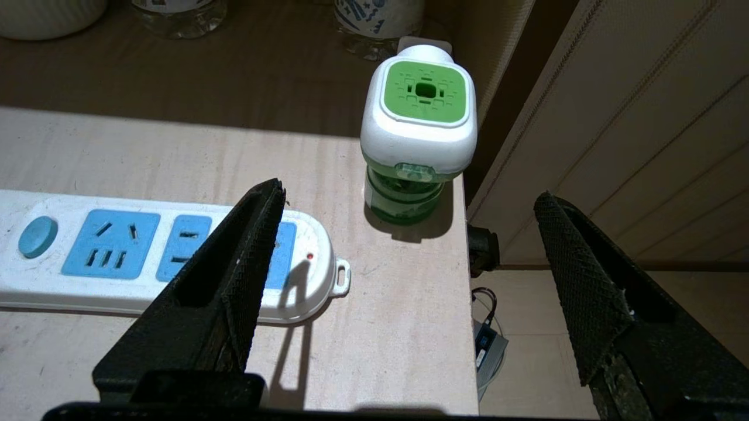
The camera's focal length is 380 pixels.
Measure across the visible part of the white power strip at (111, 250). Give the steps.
Actual span ≈ 5.8 cm
Edges: (107, 312), (115, 198)
Apparent span = √((115 - 107)² + (312 - 198)²) = 114 px
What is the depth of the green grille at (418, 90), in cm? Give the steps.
Actual span ≈ 3.7 cm
Edges: (385, 85), (466, 98)
Apparent span = √((466 - 385)² + (98 - 85)²) = 82 px
Distance = focal length · actual span / apparent span = 380 · 3.7 / 82 = 17.1 cm
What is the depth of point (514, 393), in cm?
89.9
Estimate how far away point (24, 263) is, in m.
0.179
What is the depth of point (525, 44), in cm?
17.6
